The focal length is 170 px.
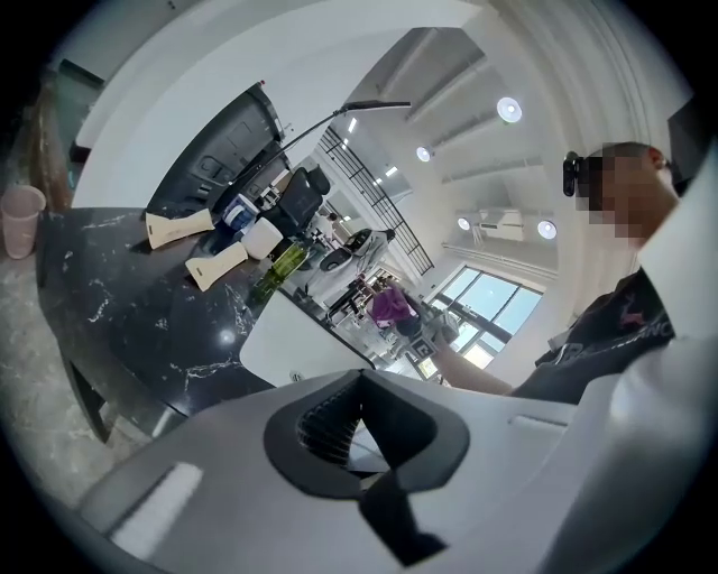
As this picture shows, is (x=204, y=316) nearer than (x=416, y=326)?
Yes

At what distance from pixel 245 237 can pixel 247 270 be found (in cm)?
11.5

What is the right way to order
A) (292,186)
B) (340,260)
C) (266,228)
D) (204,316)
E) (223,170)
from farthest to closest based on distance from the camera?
(340,260), (292,186), (223,170), (266,228), (204,316)

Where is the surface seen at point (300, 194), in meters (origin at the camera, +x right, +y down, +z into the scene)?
(-0.528, -0.831, 1.372)

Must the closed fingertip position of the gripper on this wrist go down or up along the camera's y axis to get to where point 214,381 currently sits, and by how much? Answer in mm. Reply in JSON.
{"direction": "down", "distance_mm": 42}

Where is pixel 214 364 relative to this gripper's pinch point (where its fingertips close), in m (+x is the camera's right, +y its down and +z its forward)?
(-0.160, 0.030, 0.028)

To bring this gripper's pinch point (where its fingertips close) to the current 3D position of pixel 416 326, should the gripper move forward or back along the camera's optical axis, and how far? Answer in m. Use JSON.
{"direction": "forward", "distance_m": 0.298}

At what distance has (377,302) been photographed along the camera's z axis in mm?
444

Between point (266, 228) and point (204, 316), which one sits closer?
point (204, 316)

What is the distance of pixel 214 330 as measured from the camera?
169 mm

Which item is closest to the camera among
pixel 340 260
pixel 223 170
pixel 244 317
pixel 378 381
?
pixel 378 381

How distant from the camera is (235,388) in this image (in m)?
0.139

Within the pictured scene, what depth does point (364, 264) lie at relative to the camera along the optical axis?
2.245 m

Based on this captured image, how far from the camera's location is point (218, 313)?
19.1cm

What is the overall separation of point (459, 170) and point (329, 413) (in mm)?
6186

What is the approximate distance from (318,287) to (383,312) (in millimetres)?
1986

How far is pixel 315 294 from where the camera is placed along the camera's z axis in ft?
7.609

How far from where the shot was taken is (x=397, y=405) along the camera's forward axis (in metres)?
0.071

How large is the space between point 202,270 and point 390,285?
0.413 metres

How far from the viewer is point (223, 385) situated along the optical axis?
5.13 inches

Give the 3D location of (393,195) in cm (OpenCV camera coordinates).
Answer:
(117.7, -311.2, 531.5)

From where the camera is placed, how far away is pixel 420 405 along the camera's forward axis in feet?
0.207

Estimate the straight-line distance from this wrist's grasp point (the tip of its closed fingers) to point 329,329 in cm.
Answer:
44.6

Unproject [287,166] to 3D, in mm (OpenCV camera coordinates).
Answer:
(-779, -1322, 1550)

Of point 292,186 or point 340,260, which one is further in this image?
point 340,260

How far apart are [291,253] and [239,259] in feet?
0.546

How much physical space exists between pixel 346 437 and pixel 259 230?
18.43 inches
